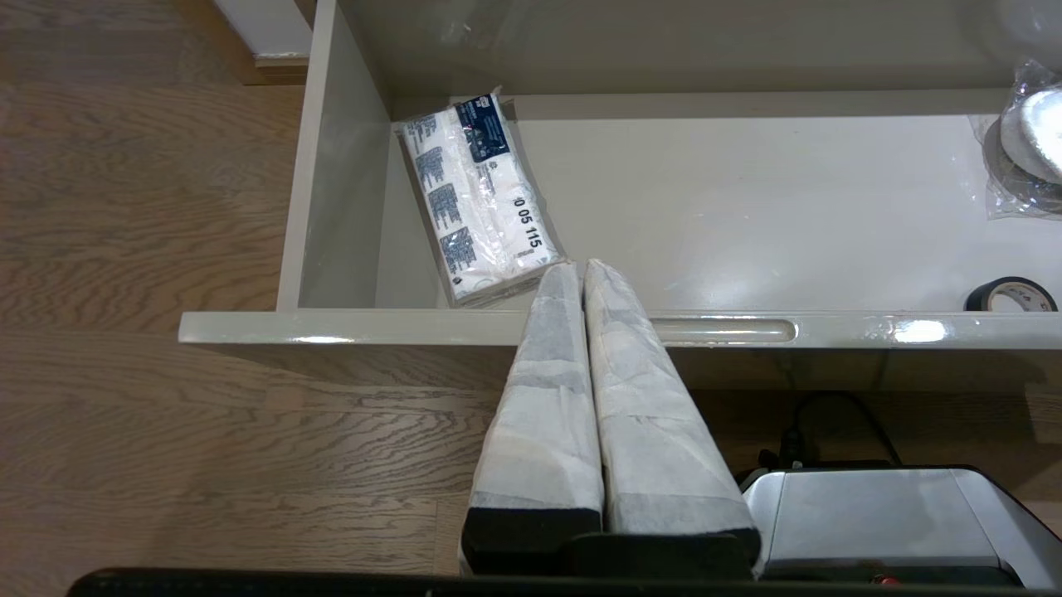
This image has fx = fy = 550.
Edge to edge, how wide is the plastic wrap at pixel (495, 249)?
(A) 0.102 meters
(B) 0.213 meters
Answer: (A) 0.102 meters
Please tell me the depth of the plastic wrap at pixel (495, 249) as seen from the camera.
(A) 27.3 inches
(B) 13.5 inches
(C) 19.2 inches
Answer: (C) 19.2 inches
